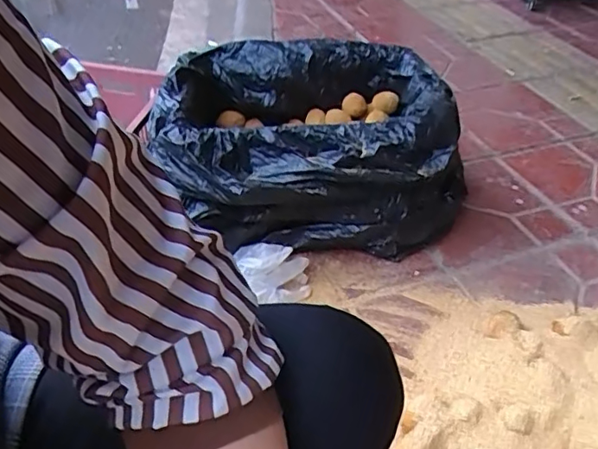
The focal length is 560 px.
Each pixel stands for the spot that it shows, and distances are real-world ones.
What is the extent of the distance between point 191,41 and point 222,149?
1.39 meters

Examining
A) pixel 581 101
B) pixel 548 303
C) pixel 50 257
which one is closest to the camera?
pixel 50 257

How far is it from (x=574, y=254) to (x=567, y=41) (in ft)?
3.95

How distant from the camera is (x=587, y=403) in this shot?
75.1cm

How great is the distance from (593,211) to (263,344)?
101.4cm

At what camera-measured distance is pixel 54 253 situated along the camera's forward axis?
0.756 ft

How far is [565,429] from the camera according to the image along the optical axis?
0.75 m

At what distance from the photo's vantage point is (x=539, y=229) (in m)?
1.10

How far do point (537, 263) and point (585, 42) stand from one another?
1129 millimetres

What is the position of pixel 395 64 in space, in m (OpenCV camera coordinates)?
(0.200, -0.333, 1.164)

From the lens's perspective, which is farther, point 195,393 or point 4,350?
point 4,350

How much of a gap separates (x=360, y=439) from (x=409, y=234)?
651 mm

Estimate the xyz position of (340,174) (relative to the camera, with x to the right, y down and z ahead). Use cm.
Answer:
(6.8, -8.3, 93.1)

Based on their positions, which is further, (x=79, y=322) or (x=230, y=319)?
(x=230, y=319)

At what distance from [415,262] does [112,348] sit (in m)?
0.80

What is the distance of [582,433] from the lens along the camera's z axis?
2.407 feet

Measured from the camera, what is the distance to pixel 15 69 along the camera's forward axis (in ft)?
0.67

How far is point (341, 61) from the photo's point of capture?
3.909 feet

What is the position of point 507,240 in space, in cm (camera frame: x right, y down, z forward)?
(40.5, 3.1, 108.9)

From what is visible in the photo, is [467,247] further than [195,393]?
Yes

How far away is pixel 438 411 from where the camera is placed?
753mm

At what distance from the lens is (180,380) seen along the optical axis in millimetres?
294

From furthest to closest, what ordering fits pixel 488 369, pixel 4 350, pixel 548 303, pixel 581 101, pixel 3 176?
pixel 581 101
pixel 548 303
pixel 488 369
pixel 4 350
pixel 3 176
